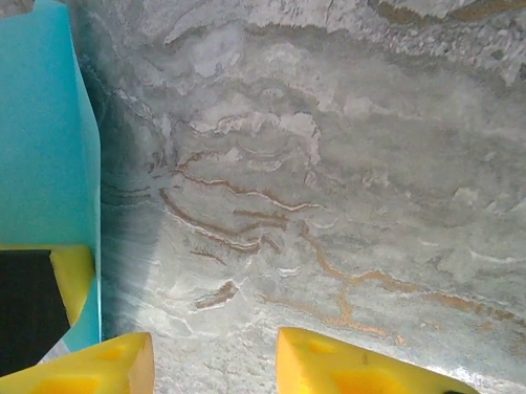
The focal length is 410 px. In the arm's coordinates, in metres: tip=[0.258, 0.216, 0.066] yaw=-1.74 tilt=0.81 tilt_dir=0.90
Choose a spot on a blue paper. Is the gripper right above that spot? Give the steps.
Blue paper: pixel (47, 141)
Going straight down, the gripper lands at: (322, 293)
Error right in the picture ≈ -0.123 m
Error up in the picture ≈ 0.053 m
Picture right, in the arm's axes = (cos(yaw), sin(yaw)) = (cos(-1.74), sin(-1.74)) = (-0.168, -0.986)
Picture up, in the arm's axes = (-sin(yaw), cos(yaw)) = (0.986, -0.168)
Move = error right * picture right + error up * picture up = -0.123 * (-0.168, -0.986) + 0.053 * (0.986, -0.168) = (0.073, 0.112) m
Goal = tip + move = (0.258, 0.216) + (0.073, 0.112) = (0.331, 0.328) m
Distance to move = sqrt(0.073^2 + 0.112^2) = 0.134 m
Lined up (within 0.02 m)? 0.134 >= 0.02, so no
